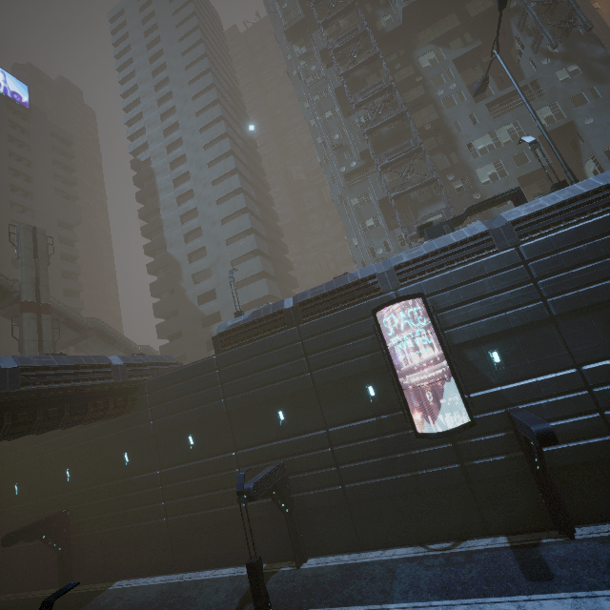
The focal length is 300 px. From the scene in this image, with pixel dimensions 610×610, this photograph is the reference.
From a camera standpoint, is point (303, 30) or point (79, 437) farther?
point (303, 30)

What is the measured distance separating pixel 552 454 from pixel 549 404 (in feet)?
6.75

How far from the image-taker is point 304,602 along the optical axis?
42.1 feet

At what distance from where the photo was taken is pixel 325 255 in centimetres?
6744

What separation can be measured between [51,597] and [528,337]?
718 inches

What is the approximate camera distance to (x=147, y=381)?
71.3 feet

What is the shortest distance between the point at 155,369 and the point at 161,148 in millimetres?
37051

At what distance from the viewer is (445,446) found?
14.5 m

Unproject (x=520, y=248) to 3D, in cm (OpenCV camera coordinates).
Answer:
(1042, -274, 1472)

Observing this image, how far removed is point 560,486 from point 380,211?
86.1 feet

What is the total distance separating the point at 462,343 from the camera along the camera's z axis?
15.0 meters

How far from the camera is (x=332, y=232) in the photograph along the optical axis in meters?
68.4

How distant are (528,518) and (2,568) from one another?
37094 millimetres

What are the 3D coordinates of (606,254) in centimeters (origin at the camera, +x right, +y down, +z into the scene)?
(1334, -225, 1348)

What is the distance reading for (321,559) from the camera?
51.1ft

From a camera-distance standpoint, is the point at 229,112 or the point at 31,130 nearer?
the point at 229,112

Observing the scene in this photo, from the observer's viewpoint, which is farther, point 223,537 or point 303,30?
point 303,30

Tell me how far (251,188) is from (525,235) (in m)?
35.5

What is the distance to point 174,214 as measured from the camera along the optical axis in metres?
42.4

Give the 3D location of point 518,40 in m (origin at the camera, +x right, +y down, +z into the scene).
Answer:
(21.50, -26.57, 30.64)

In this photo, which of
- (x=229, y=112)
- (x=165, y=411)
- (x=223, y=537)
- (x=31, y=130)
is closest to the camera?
(x=223, y=537)

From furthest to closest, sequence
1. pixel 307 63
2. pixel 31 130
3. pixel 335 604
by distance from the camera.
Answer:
pixel 31 130, pixel 307 63, pixel 335 604

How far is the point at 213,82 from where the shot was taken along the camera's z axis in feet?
144
